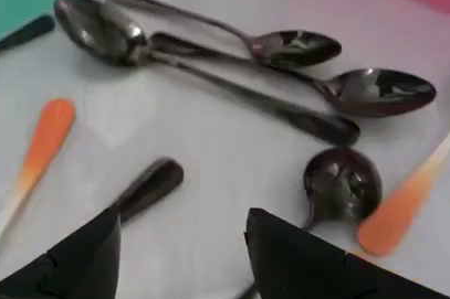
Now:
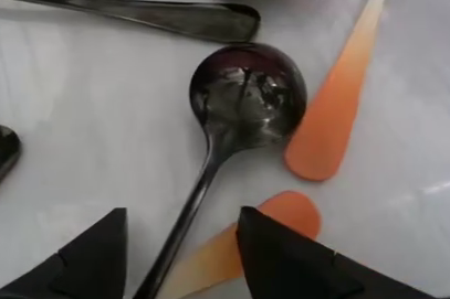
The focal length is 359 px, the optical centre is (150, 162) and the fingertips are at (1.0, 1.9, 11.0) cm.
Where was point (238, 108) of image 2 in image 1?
[331, 191]
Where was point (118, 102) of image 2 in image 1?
[251, 165]
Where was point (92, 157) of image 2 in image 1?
[228, 197]
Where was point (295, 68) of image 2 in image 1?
[377, 174]
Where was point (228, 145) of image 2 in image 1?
[321, 214]
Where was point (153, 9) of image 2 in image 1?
[286, 107]
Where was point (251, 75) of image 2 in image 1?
[343, 170]
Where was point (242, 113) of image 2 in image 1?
[333, 195]
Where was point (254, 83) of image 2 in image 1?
[345, 176]
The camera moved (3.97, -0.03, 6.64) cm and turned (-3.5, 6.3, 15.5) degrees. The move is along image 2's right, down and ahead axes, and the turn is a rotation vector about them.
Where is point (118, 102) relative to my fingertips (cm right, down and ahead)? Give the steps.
Match in image 1: (251, 165)
Lens distortion: small
Without the rotation = (251, 165) rotated by (3.5, -6.3, -15.5) degrees = (205, 122)
Disparity in x = 205 - 118 = 87 px
Pixels from centre = 205 - 150 = 55 px
Depth = (focal length * move right - pixels from centre * move ahead) / disparity = (359 * 3.97 - 55 * 6.64) / 87 = (1425.23 - 365.2) / 87 = 1060.03 / 87 = 12.2 cm
Right of the camera = (x - centre x) * depth / focal length = (118 - 150) * 12.2 / 359 = -1.1 cm
Down from the camera = (y - centre y) * depth / focal length = (102 - 162) * 12.2 / 359 = -2.0 cm
From the fingertips = (right, down, depth) - fingertips = (-1.1, -2.0, 12.2) - (1.0, 1.9, 11.0) = (-2.1, -3.9, 1.2) cm
Between the fingers? no
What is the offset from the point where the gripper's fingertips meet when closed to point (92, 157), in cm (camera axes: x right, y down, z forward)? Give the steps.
Match in image 1: (228, 197)
Lens distortion: small
Without the rotation = (228, 197) rotated by (3.5, -6.3, -15.5) degrees = (191, 158)
Disparity in x = 191 - 92 = 99 px
Pixels from centre = 191 - 150 = 41 px
Depth = (focal length * move right - pixels from centre * move ahead) / disparity = (359 * 3.97 - 41 * 6.64) / 99 = (1425.23 - 272.24) / 99 = 1152.99 / 99 = 11.6 cm
Right of the camera = (x - centre x) * depth / focal length = (92 - 150) * 11.6 / 359 = -1.9 cm
Down from the camera = (y - centre y) * depth / focal length = (157 - 162) * 11.6 / 359 = -0.2 cm
From the fingertips = (right, down, depth) - fingertips = (-1.9, -0.2, 11.6) - (1.0, 1.9, 11.0) = (-2.9, -2.1, 0.6) cm
Between the fingers? maybe
